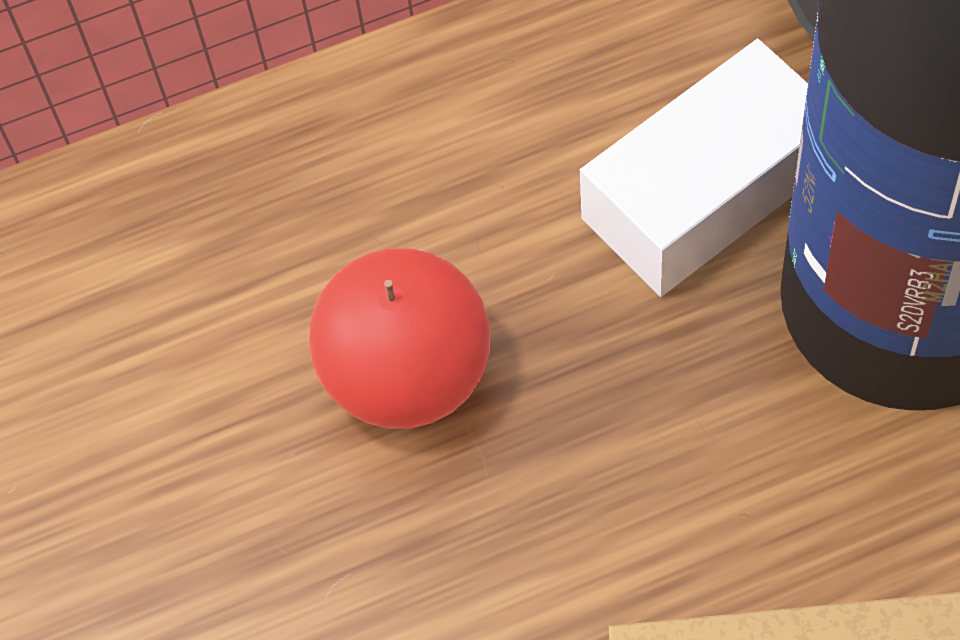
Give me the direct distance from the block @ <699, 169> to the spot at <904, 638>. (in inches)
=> 6.8 in
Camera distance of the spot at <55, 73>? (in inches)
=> 47.0 in
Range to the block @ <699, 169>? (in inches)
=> 27.5 in
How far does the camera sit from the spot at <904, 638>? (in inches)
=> 24.7 in
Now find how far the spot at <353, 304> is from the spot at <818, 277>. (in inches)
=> 5.8 in
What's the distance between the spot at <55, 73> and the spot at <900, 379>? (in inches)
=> 26.3 in
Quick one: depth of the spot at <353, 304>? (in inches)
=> 26.0 in
